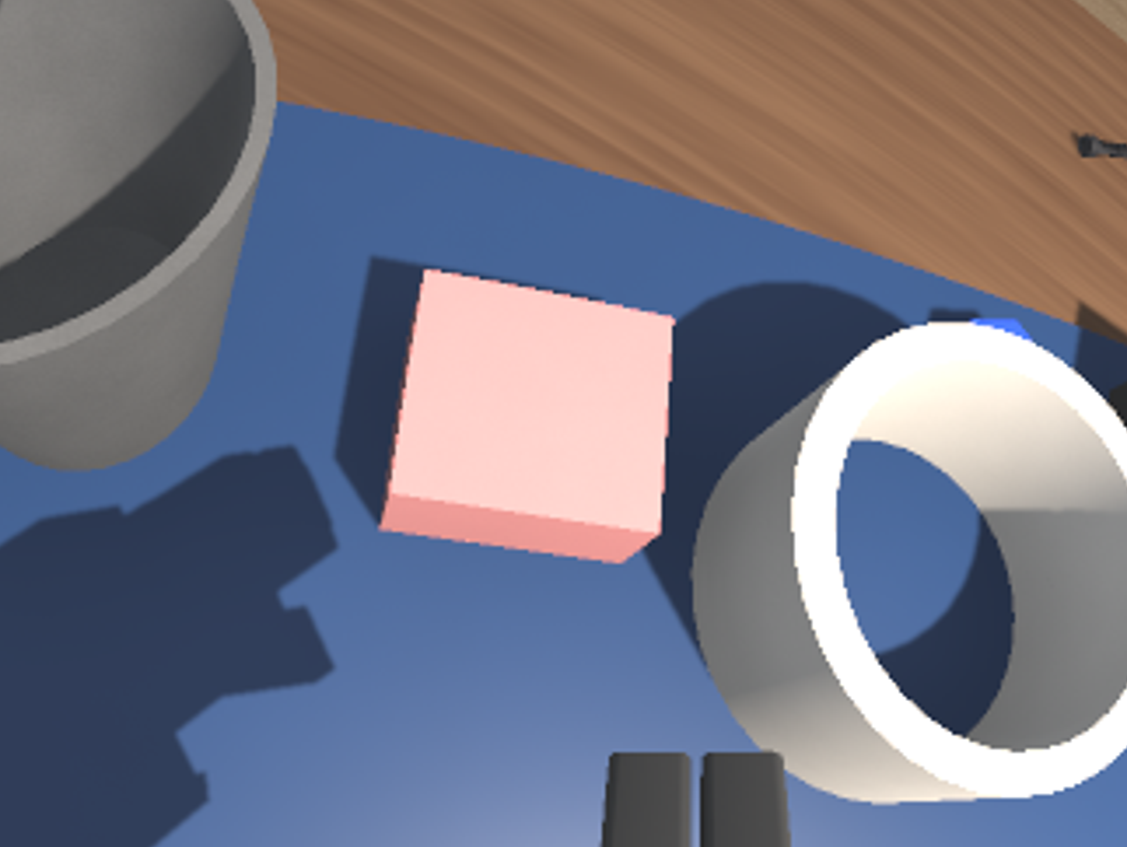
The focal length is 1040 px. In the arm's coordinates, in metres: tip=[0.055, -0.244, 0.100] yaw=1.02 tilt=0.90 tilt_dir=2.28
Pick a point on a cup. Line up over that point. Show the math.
Cup: pixel (29, 180)
Where the gripper would land, going straight down: (500, 807)
Gap right in the image ≈ -0.104 m
Gap up in the image ≈ 0.111 m
Image right, in the arm's axes = (cos(yaw), sin(yaw)) = (cos(1.02), sin(1.02)) = (0.523, 0.852)
Image up, in the arm's axes = (-sin(yaw), cos(yaw)) = (-0.852, 0.523)
Move = gap right × image right + gap up × image up = -0.104 × (0.523, 0.852) + 0.111 × (-0.852, 0.523) = (-0.149, -0.031) m
Goal = tip + move = (0.055, -0.244) + (-0.149, -0.031) = (-0.094, -0.275) m
Distance to move = √((-0.149)² + (-0.031)²) = 0.152 m
Lined up before the move (within 0.02 m)? 0.152 ≥ 0.02, so no
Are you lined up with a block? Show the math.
Block: pixel (530, 421)
Where the gripper would land, going straight down: (500, 807)
Gap right in the image ≈ -0.002 m
Gap up in the image ≈ 0.069 m
Image right, in the arm's axes = (cos(yaw), sin(yaw)) = (cos(1.02), sin(1.02)) = (0.523, 0.852)
Image up, in the arm's axes = (-sin(yaw), cos(yaw)) = (-0.852, 0.523)
Move = gap right × image right + gap up × image up = -0.002 × (0.523, 0.852) + 0.069 × (-0.852, 0.523) = (-0.060, 0.034) m
Goal = tip + move = (0.055, -0.244) + (-0.060, 0.034) = (-0.005, -0.210) m
Distance to move = √((-0.060)² + 0.034²) = 0.069 m
Lined up (within 0.02 m)? 0.069 ≥ 0.02, so no
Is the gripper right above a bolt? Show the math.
Bolt: pixel (1107, 148)
Where the gripper would land, going straight down: (500, 807)
Gap right in the image ≈ 0.180 m
Gap up in the image ≈ 0.198 m
Image right, in the arm's axes = (cos(yaw), sin(yaw)) = (cos(1.02), sin(1.02)) = (0.523, 0.852)
Image up, in the arm's axes = (-sin(yaw), cos(yaw)) = (-0.852, 0.523)
Move = gap right × image right + gap up × image up = 0.180 × (0.523, 0.852) + 0.198 × (-0.852, 0.523) = (-0.075, 0.257) m
Goal = tip + move = (0.055, -0.244) + (-0.075, 0.257) = (-0.020, 0.013) m
Distance to move = √((-0.075)² + 0.257²) = 0.268 m
Lined up (within 0.02 m)? 0.268 ≥ 0.02, so no
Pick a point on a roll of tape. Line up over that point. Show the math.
Roll of tape: pixel (1048, 537)
Where the gripper would land, going straight down: (500, 807)
Gap right in the image ≈ 0.120 m
Gap up in the image ≈ 0.060 m
Image right, in the arm's axes = (cos(yaw), sin(yaw)) = (cos(1.02), sin(1.02)) = (0.523, 0.852)
Image up, in the arm's axes = (-sin(yaw), cos(yaw)) = (-0.852, 0.523)
Move = gap right × image right + gap up × image up = 0.120 × (0.523, 0.852) + 0.060 × (-0.852, 0.523) = (0.012, 0.134) m
Goal = tip + move = (0.055, -0.244) + (0.012, 0.134) = (0.067, -0.110) m
Distance to move = √(0.012² + 0.134²) = 0.135 m
Lined up before the move (within 0.02 m)? 0.135 ≥ 0.02, so no
